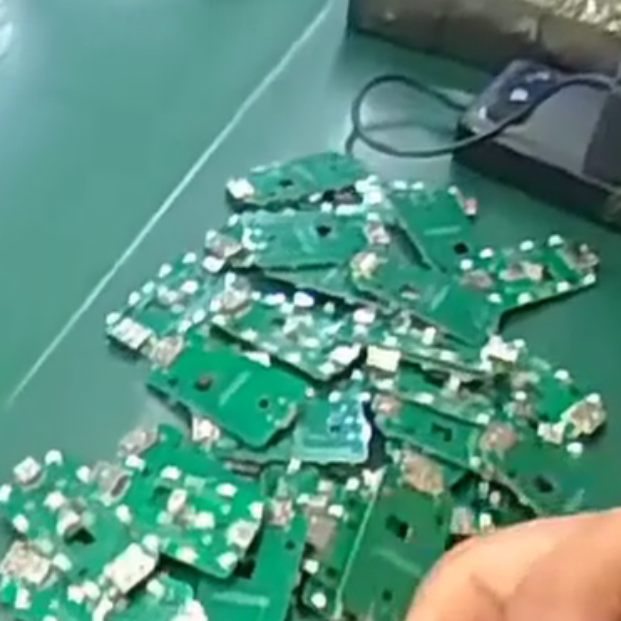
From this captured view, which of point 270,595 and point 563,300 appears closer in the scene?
point 270,595

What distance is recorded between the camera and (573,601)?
0.275 meters

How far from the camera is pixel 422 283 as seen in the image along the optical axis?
1.713ft

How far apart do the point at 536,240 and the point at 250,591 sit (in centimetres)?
23.6

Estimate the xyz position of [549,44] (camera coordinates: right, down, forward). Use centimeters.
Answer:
(12.3, -13.9, 64.9)

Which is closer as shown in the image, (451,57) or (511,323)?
(511,323)

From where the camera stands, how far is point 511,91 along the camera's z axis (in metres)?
0.609

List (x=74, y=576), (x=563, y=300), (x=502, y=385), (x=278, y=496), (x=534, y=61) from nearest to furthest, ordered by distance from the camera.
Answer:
(x=74, y=576) < (x=278, y=496) < (x=502, y=385) < (x=563, y=300) < (x=534, y=61)

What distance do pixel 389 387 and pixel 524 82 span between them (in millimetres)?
214

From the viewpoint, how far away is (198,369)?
18.53 inches

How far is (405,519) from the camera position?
1.405 ft

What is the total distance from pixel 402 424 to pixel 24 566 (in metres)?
0.149

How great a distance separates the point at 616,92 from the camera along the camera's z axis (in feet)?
1.787

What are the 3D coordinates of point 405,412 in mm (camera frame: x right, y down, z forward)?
(35, 38, 468)

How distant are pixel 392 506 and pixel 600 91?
8.96 inches

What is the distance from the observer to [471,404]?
47.8 cm

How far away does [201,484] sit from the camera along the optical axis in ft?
1.387

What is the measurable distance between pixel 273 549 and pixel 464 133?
25.7cm

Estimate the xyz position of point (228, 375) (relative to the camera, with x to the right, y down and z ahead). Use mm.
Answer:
(-32, 25, 470)

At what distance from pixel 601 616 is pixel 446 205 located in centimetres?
31.6

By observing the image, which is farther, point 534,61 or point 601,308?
point 534,61

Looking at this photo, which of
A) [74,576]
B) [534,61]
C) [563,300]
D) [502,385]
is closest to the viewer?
[74,576]

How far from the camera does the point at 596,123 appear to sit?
0.556m
